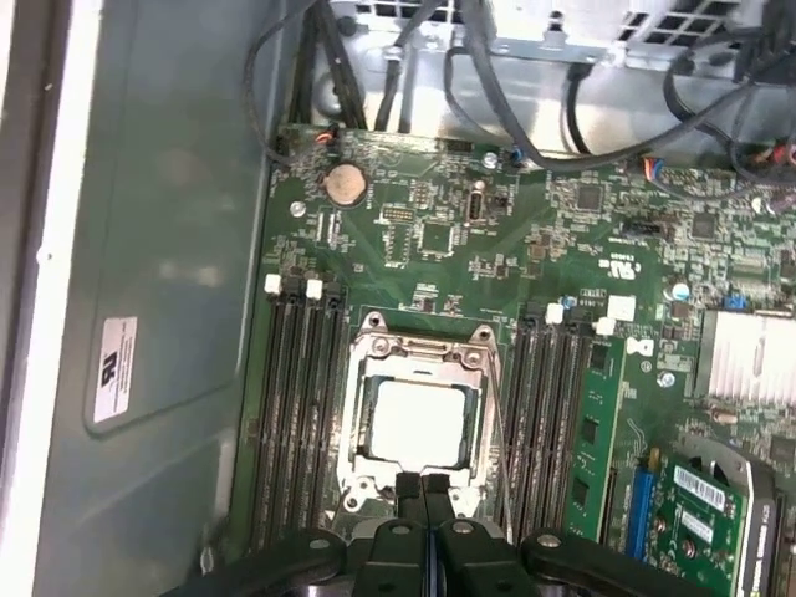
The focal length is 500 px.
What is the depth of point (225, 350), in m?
0.229
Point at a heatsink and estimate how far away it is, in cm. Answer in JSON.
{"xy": [746, 355], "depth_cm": 23.2}
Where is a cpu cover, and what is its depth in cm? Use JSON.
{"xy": [417, 356], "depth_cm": 24.5}
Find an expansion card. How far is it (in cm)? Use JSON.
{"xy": [697, 510], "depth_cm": 19.8}
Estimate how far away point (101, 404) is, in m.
0.141
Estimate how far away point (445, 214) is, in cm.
25.0
